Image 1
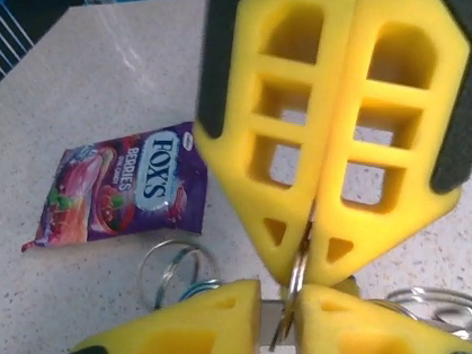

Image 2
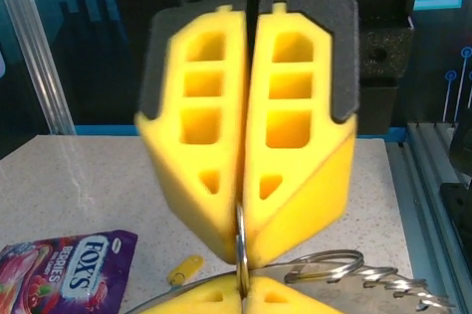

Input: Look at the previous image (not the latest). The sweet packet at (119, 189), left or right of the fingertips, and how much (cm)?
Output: left by 14.2
